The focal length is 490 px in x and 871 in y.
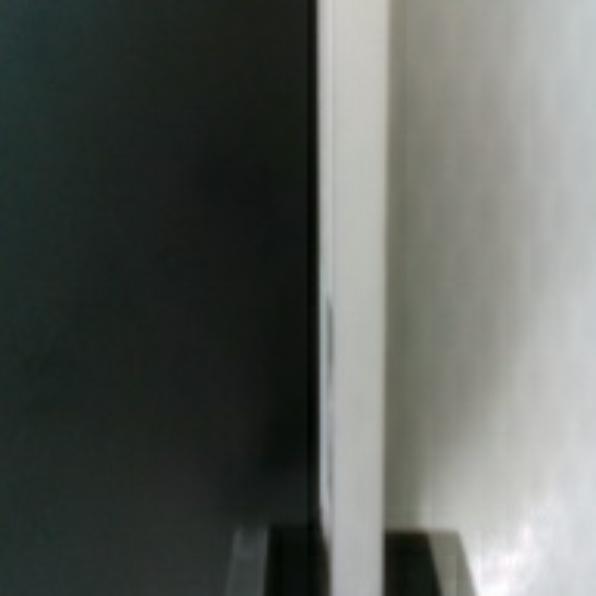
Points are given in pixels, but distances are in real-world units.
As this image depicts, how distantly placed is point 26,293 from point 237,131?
0.042 meters

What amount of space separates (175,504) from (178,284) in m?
0.024

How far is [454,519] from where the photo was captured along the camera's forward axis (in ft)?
0.263

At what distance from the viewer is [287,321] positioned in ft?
0.301

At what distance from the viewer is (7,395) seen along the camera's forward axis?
0.093m

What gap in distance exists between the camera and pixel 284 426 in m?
0.094

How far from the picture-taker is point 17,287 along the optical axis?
0.300 ft

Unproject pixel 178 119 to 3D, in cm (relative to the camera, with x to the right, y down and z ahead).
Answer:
(-2.1, -1.8, 8.8)

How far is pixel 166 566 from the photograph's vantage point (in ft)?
0.318

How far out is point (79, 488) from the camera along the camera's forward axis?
0.095m

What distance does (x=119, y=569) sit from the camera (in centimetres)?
9.7

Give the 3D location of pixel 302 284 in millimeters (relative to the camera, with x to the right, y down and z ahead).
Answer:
(1, -1, 91)

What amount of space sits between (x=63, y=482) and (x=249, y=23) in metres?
0.060

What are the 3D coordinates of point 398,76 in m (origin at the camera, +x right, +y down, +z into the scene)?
(0.015, -0.019, 0.073)

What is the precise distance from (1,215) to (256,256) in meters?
0.046

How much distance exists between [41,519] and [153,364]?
2.8 cm

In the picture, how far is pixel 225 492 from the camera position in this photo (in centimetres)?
9.5
